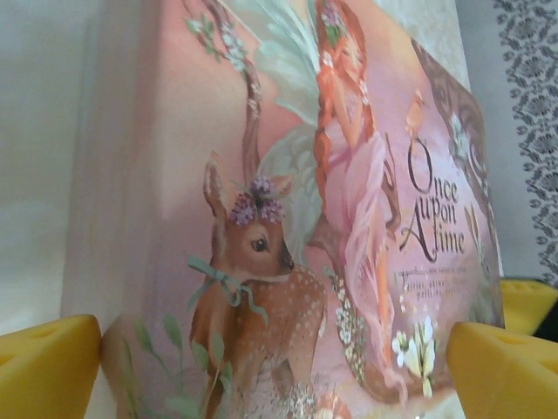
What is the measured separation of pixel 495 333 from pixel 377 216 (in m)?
0.06

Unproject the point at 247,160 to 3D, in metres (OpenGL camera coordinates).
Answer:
(-0.007, 0.013, -0.088)

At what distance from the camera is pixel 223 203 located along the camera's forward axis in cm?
8.2

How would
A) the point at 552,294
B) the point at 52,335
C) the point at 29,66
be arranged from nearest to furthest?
the point at 52,335, the point at 29,66, the point at 552,294

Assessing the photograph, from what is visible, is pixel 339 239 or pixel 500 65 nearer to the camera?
pixel 339 239

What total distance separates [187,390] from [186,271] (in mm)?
25

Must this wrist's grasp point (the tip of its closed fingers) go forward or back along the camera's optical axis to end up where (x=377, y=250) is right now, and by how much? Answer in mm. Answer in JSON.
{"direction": "forward", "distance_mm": 31}

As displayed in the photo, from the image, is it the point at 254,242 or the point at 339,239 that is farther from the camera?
the point at 339,239

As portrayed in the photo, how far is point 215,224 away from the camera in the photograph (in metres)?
0.08

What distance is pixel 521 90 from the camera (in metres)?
0.53

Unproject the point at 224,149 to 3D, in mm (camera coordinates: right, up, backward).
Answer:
(-12, 15, -84)

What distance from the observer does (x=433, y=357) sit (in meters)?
0.14

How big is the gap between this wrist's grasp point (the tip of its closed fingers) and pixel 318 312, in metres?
0.01

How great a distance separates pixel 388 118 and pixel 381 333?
0.09 meters

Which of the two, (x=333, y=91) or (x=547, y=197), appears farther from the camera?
(x=547, y=197)

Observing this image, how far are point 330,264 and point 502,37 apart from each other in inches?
24.87

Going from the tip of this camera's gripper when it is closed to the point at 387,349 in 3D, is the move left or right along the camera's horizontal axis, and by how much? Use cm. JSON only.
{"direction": "right", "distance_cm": 4.0}

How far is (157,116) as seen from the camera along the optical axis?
0.07 metres

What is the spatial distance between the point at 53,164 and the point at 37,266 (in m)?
0.04

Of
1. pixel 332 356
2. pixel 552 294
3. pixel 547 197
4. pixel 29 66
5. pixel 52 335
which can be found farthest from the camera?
pixel 547 197

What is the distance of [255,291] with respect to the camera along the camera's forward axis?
85 millimetres

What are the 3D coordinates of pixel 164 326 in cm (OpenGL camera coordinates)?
(-2.2, -2.4, -7.1)

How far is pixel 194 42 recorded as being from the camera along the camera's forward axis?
0.274 feet

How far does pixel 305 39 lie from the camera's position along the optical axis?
112 millimetres

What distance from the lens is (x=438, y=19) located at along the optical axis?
0.46m

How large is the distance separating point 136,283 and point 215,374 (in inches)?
1.04

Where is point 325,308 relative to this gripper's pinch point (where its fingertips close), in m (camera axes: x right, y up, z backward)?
(0.015, 0.006, -0.008)
